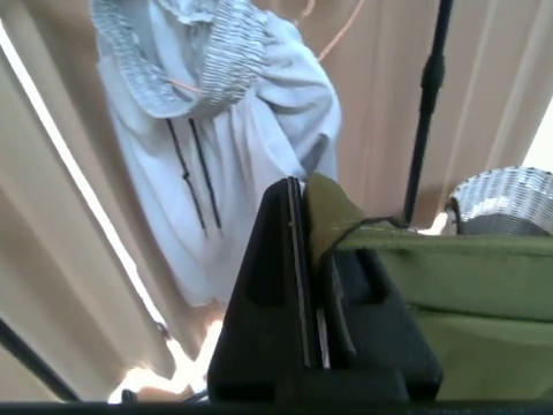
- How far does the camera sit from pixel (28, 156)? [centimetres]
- Measured from the camera, pixel (28, 156) is 50.5 cm away.
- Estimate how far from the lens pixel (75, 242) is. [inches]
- The distance from the camera to pixel (75, 242) is 24.9 in.
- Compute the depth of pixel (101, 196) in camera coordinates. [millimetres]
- Measured from the camera, pixel (101, 196) is 602 mm away.
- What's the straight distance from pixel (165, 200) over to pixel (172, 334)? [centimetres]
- From pixel (165, 200) to pixel (172, 334) it is 47.3 cm.
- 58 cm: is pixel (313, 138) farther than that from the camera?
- no
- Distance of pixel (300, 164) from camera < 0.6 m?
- yes
